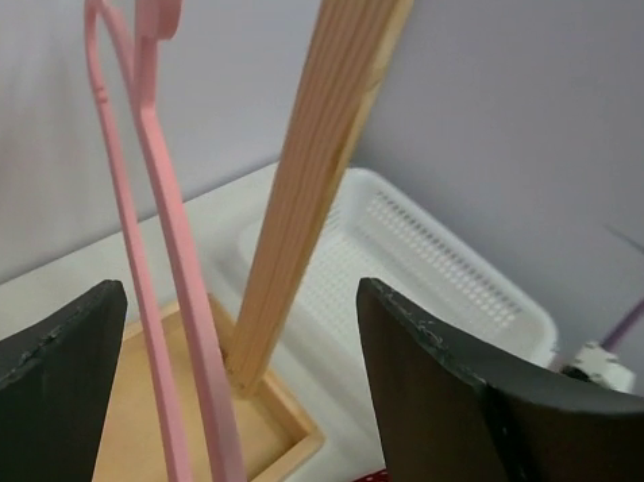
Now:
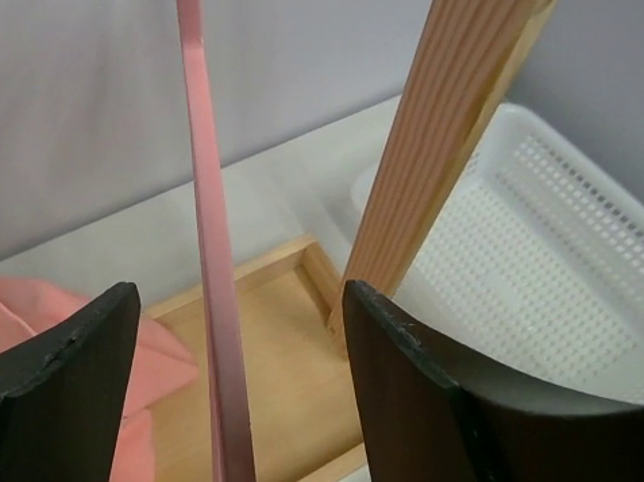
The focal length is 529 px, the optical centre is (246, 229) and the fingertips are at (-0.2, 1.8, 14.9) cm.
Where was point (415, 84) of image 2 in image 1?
[292, 137]
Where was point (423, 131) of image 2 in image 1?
[298, 177]
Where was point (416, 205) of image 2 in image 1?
[297, 239]
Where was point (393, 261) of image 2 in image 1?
[280, 296]
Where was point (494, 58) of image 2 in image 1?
[345, 121]
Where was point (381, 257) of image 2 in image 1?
[270, 294]
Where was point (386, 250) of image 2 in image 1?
[275, 286]
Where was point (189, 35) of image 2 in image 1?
[143, 102]
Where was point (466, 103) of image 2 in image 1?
[329, 153]
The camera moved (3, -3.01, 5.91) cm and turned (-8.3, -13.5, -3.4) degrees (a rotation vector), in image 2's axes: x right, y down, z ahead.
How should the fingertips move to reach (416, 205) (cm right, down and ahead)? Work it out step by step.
Same point in image 1: (297, 239)
Lens distortion: small
Without the rotation = (297, 239) rotated by (8.3, 13.5, 3.4) degrees = (431, 167)
Shift in y = 167 - 205 = -38 px
Pixels from centre = 167 - 229 = -62 px
Depth = (focal length · move down - pixels from centre · move ahead) / shift = (529 · (-3.01) - (-62) · 5.91) / (-38) = (-1592.29 - (-366.42)) / (-38) = -1225.87 / (-38) = 32.3 cm
Right of the camera = (x - centre x) · depth / focal length = (416 - 246) · 32.3 / 529 = 10.4 cm
Down from the camera = (y - centre y) · depth / focal length = (205 - 229) · 32.3 / 529 = -1.5 cm
From the fingertips = (right, down, depth) - fingertips = (10.4, -1.5, 32.3) - (-0.2, 1.8, 14.9) = (10.6, -3.3, 17.4) cm
Between the fingers? no
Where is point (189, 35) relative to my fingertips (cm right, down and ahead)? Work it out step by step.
Same point in image 1: (143, 102)
Lens distortion: small
Without the rotation = (143, 102) rotated by (8.3, 13.5, 3.4) degrees = (277, 18)
Shift in x = 277 - 189 = 88 px
Pixels from centre = 277 - 246 = 31 px
Depth = (focal length · move right - pixels from centre · move ahead) / shift = (529 · 3 - 31 · 5.91) / 88 = (1587 - 183.21) / 88 = 1403.79 / 88 = 16.0 cm
Right of the camera = (x - centre x) · depth / focal length = (189 - 246) · 16.0 / 529 = -1.7 cm
Down from the camera = (y - centre y) · depth / focal length = (35 - 229) · 16.0 / 529 = -5.9 cm
From the fingertips = (right, down, depth) - fingertips = (-1.7, -5.9, 16.0) - (-0.2, 1.8, 14.9) = (-1.5, -7.7, 1.1) cm
Between the fingers? no
